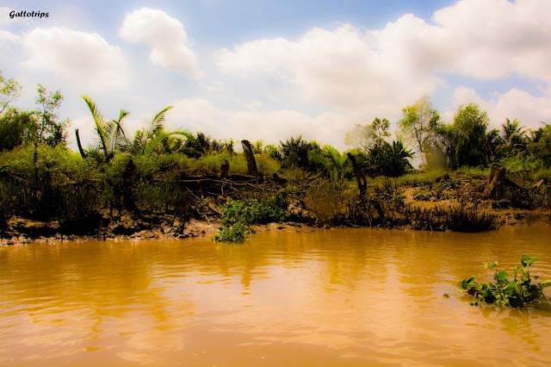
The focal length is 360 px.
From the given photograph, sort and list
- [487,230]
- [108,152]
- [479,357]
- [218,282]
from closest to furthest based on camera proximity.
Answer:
[479,357] < [218,282] < [487,230] < [108,152]

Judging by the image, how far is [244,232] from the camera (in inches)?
316

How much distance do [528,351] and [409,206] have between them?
8.74 metres

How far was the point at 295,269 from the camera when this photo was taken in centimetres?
420

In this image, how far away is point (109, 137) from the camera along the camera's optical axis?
12625mm

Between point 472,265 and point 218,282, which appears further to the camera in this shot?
point 472,265

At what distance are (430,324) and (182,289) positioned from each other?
6.76 feet

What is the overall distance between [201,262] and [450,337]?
3.31 meters

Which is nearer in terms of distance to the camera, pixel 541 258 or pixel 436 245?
pixel 541 258

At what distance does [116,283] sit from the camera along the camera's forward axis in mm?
3527

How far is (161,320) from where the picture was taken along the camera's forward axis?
7.95 feet

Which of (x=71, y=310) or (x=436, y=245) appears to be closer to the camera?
(x=71, y=310)

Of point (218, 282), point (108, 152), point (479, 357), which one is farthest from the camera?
point (108, 152)

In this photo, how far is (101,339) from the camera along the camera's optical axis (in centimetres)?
208

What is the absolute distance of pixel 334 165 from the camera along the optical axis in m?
24.4

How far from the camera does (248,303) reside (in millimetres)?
2807

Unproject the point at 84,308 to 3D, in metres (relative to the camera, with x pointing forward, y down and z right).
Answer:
(2.71, 0.93, -1.42)

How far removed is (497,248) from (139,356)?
6025mm

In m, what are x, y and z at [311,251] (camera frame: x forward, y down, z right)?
(5.79, 1.07, 0.57)

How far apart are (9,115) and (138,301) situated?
3310cm

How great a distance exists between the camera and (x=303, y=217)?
1034 cm

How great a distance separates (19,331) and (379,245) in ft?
17.8

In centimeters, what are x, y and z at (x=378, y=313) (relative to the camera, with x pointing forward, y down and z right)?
(255, 91, 72)
